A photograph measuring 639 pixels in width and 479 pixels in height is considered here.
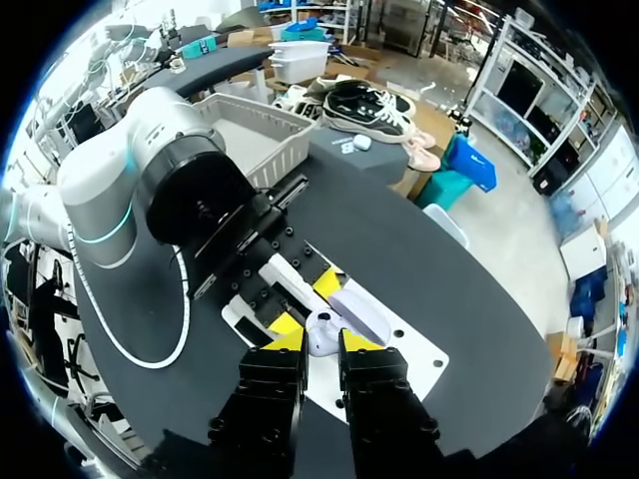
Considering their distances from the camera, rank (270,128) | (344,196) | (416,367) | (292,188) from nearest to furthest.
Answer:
(292,188), (416,367), (344,196), (270,128)

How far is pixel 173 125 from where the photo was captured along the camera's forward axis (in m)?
0.132

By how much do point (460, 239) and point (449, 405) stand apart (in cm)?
96.3

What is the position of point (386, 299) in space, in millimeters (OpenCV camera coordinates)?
(88, 69, 281)

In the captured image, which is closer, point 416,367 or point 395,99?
point 416,367

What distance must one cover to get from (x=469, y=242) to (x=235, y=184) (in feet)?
4.938

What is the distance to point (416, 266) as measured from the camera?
0.301 meters

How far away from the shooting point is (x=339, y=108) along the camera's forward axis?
0.524m

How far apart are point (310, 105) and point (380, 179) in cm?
38.7

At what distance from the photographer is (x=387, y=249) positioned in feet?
1.017

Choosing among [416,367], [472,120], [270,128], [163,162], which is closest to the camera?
[163,162]

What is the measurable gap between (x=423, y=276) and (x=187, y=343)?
374 millimetres

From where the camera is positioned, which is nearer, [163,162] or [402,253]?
[163,162]

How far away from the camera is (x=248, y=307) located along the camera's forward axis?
0.865 feet

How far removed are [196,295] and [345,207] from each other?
0.259 metres

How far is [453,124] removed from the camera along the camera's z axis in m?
0.876

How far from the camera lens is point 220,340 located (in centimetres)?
25.1

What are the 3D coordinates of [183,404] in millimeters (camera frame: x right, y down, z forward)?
(-217, 238, 203)

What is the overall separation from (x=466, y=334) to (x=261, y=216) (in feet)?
1.100

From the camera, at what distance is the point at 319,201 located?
34.0 centimetres

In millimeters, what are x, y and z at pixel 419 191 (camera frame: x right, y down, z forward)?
(542, -337, 1073)

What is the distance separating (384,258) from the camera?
30.4cm

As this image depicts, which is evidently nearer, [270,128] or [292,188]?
[292,188]
